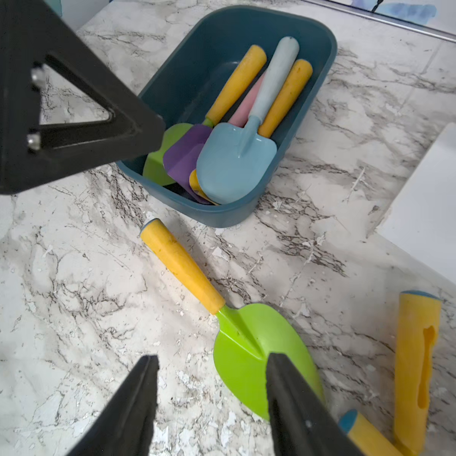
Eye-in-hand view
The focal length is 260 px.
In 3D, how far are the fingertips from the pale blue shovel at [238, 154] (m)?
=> 0.195 meters.
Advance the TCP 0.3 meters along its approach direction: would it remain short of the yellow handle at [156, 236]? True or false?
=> False.
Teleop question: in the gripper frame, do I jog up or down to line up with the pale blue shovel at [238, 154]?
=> Up.
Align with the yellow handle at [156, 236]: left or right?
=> Left.
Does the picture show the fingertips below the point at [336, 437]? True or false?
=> False.
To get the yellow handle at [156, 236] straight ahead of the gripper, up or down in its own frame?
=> Down.
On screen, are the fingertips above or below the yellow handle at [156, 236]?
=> Below.
